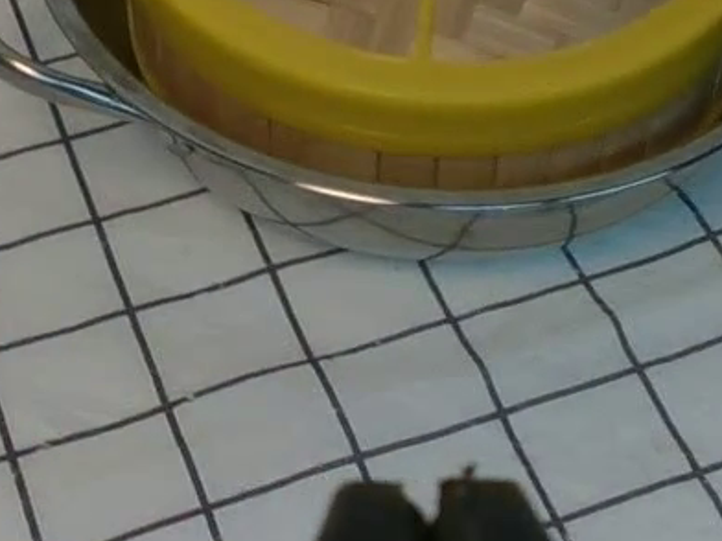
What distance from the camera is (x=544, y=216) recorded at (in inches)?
20.36

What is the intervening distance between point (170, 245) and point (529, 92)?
0.140 metres

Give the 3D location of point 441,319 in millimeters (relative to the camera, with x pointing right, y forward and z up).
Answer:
(25, 523, -15)

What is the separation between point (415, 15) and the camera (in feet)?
1.512

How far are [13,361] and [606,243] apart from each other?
7.52 inches

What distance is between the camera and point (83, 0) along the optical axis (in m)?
0.511

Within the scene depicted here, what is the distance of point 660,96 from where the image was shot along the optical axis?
0.484 metres

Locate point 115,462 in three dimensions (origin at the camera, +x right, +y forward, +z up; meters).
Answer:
(-0.072, 0.490, -0.056)

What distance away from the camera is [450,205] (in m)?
0.483

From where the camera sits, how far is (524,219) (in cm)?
51.9

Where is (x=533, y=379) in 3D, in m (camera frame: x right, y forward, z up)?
(0.052, 0.505, -0.033)

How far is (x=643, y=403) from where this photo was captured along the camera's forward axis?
50.2cm

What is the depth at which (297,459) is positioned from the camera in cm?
49.2

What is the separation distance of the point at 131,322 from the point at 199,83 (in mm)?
82

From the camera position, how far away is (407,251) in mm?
524
